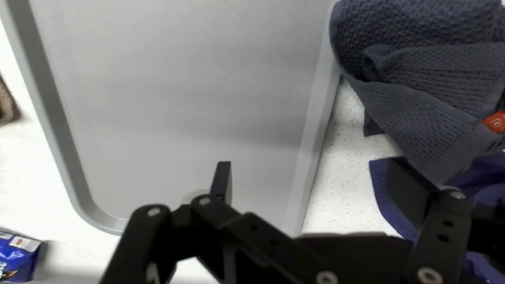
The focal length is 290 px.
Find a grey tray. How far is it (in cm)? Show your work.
Position in the image: (189, 98)
Endpoints: (39, 117), (330, 117)
Apparent size = 330 - 39 = 291 px
Physical size ≈ 30.5 cm
Depth = focal length · physical size / apparent size = 290 · 30.5 / 291 = 30.4 cm
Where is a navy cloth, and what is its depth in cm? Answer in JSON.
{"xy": [379, 185], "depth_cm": 34.1}
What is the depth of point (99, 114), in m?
0.32
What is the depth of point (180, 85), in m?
0.29
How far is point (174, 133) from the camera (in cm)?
32.5
